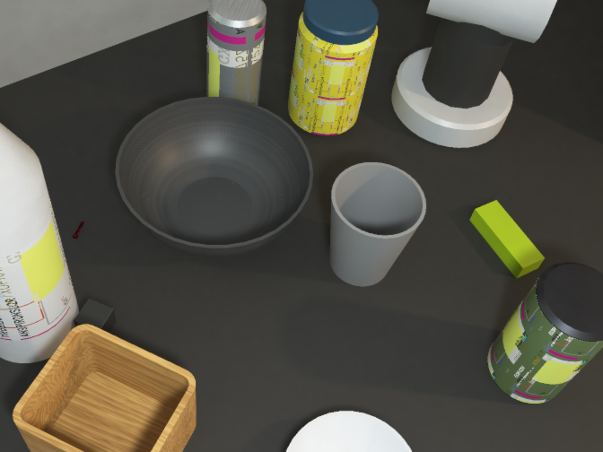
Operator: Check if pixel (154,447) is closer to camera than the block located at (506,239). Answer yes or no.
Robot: Yes
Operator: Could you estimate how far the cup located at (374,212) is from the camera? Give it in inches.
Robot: 26.4
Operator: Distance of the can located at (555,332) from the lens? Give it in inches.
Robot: 20.9
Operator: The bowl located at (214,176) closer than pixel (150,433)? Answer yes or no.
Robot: No
